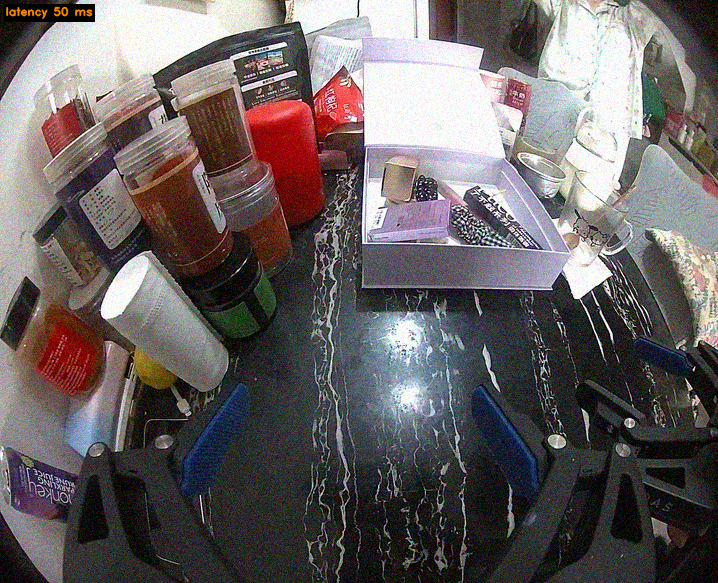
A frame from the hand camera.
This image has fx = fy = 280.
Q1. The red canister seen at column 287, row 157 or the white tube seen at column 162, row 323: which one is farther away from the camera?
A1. red canister

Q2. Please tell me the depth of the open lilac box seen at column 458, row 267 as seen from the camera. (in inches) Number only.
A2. 9.7

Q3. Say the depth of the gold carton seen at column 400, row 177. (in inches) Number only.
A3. 11.4

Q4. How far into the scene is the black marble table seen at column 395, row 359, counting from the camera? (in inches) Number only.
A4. 9.1

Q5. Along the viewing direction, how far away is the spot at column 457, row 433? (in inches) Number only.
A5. 7.5

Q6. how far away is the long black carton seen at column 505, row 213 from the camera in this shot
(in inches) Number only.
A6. 11.4

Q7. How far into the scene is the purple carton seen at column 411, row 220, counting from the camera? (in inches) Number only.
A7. 11.1

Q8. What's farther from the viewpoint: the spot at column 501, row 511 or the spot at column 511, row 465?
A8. spot at column 501, row 511

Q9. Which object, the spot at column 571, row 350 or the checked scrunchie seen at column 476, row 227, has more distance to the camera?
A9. checked scrunchie seen at column 476, row 227

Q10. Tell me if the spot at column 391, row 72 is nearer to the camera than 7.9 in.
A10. no

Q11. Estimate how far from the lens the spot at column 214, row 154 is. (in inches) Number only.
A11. 7.4

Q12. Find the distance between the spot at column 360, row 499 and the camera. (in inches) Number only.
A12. 6.5

